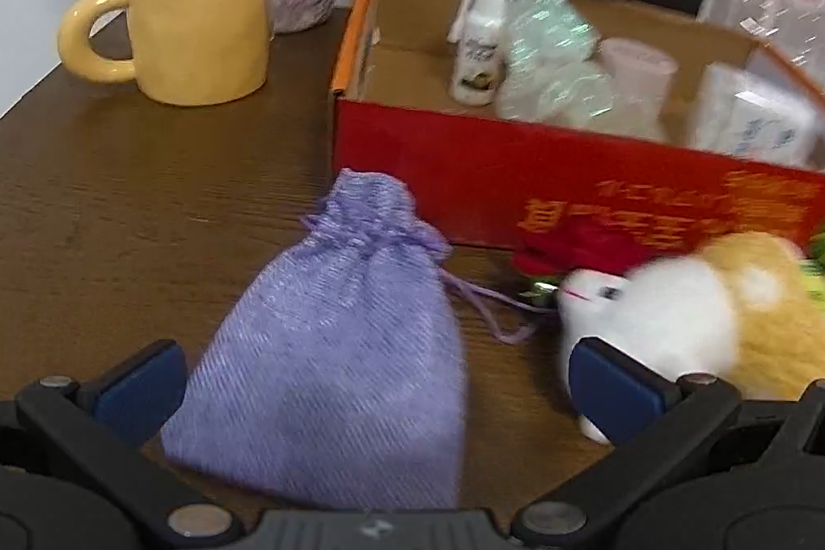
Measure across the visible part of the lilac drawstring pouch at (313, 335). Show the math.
Real span ≈ 8.6 cm
Edge pixels: (222, 325), (462, 352)
Apparent span = √((462 - 222)² + (352 - 325)²) = 242 px
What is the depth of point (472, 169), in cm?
25.0
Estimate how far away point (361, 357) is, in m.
0.202
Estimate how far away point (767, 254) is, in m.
0.204
